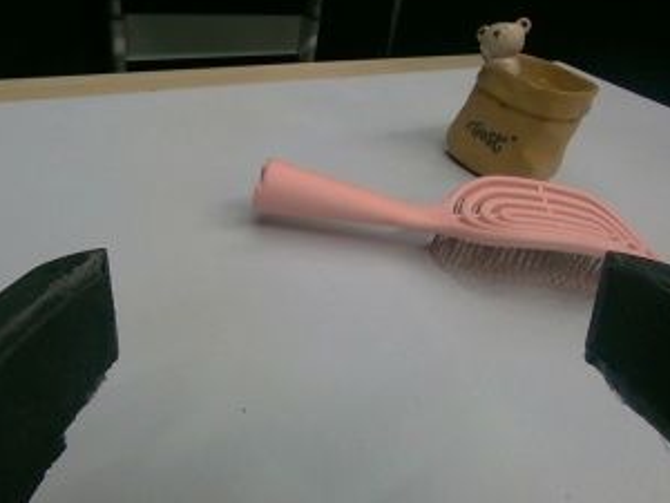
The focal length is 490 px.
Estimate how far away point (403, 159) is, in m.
0.366
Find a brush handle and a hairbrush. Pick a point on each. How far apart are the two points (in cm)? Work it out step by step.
Brush handle: at (295, 193), depth ≈ 25.2 cm
Hairbrush: at (519, 229), depth ≈ 24.7 cm
Offset in the image plane ≈ 11.6 cm
Depth offset = 25.2 − 24.7 = 0.5 cm
Total distance = √(offset in the image plane² + depth offset²) = √(11.6² + 0.5²) = 11.6 cm
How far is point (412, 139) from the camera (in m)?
0.397
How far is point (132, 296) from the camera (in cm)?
20.8
